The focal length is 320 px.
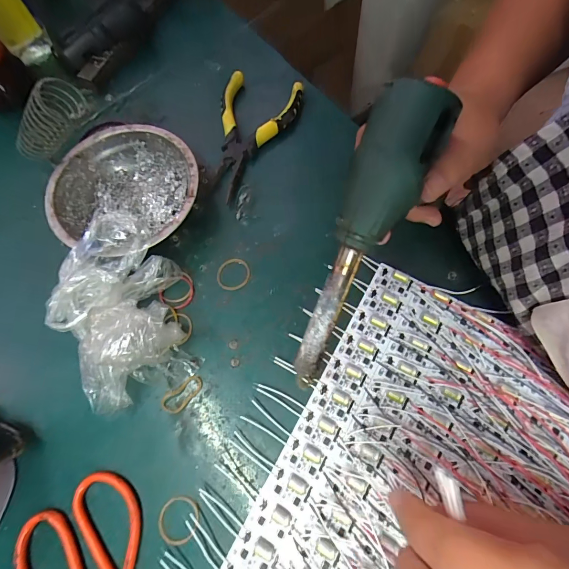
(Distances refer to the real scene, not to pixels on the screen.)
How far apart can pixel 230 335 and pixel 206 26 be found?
1.134 ft

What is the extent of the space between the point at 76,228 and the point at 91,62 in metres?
0.198

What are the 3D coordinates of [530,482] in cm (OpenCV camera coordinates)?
(16.9, 13.7, 22.1)

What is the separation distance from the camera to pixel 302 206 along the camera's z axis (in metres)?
0.306

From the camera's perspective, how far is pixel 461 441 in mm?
232

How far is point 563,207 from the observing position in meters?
0.185

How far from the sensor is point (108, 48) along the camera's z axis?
341mm

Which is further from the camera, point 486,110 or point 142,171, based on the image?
point 142,171

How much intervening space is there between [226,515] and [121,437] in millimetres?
98

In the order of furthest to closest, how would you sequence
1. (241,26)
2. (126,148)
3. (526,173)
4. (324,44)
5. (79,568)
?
1. (324,44)
2. (241,26)
3. (126,148)
4. (79,568)
5. (526,173)

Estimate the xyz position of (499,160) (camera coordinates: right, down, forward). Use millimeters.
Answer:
(142, -82, 212)

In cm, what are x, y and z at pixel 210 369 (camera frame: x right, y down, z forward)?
(-6.0, 6.9, 26.1)

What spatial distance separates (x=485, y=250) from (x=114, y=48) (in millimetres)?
412

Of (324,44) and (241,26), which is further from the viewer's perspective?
(324,44)

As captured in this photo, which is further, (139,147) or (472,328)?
(139,147)

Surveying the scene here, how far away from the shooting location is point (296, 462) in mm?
235

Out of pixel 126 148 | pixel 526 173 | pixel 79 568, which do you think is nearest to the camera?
pixel 526 173

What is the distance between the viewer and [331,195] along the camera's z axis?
30.9cm

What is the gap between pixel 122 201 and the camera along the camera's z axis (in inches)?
11.40

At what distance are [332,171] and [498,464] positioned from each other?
27.7 centimetres

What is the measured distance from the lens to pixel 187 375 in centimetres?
25.8

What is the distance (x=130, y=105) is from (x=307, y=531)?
42.2cm

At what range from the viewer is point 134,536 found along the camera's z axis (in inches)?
8.72
